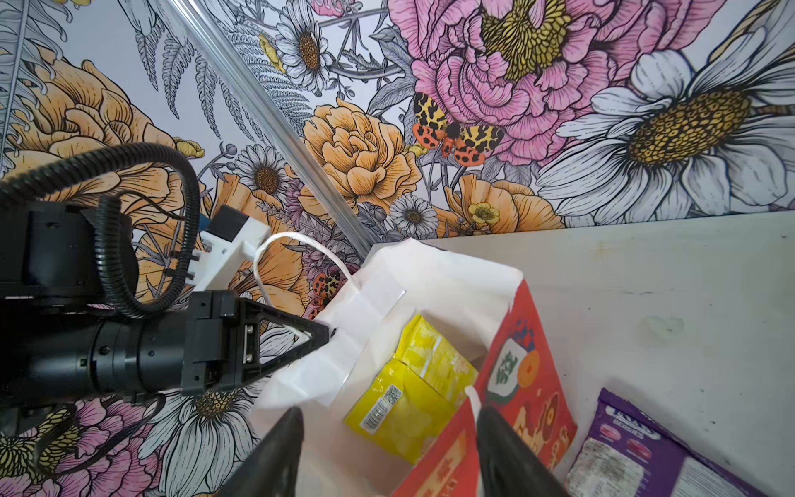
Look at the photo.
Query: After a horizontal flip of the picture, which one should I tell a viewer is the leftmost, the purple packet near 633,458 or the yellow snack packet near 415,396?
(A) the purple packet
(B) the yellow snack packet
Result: A
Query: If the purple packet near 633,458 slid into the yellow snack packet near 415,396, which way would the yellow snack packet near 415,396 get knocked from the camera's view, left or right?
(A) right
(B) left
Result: B
